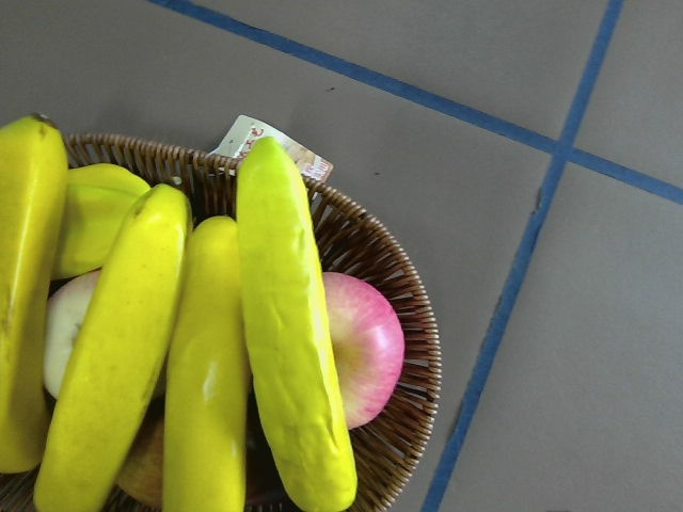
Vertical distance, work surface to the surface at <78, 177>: 7 centimetres.
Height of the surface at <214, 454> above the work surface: 10 centimetres.
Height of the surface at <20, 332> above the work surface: 10 centimetres.
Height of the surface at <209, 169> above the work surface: 4 centimetres.
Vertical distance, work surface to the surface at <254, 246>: 11 centimetres.
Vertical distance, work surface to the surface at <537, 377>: 0 centimetres.
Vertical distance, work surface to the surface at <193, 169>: 4 centimetres.
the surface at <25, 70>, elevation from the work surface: 0 centimetres.
